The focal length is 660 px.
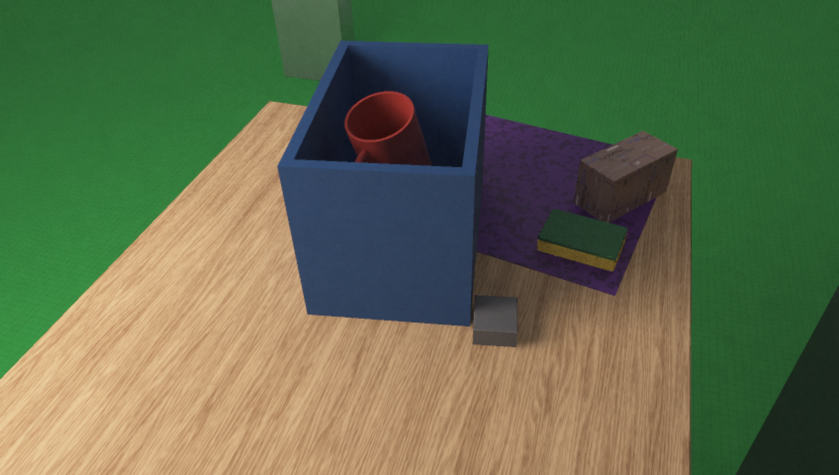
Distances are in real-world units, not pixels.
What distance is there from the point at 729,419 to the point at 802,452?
1.832 feet

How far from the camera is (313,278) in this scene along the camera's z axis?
76.5 centimetres

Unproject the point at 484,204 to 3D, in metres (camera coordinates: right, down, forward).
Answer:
(0.095, -0.049, 0.966)

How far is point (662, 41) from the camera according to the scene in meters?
3.372

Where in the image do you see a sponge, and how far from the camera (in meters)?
(582, 239), 0.861 meters

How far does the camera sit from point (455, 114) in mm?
927

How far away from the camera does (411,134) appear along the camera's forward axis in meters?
0.748

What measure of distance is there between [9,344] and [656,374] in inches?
75.17

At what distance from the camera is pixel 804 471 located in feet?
3.663

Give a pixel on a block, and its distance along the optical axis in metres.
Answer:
(495, 321), 0.758 metres

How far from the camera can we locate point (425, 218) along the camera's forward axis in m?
0.685

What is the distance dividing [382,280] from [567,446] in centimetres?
26.7

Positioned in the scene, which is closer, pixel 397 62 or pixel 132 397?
pixel 132 397

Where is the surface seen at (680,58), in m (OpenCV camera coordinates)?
(1.275, -0.874, 3.214)

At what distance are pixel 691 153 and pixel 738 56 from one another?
38.09 inches

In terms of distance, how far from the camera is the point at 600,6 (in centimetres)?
373.9

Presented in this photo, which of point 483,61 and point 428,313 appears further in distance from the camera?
point 483,61

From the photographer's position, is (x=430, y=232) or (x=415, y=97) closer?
(x=430, y=232)

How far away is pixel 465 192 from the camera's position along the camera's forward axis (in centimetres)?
65.7
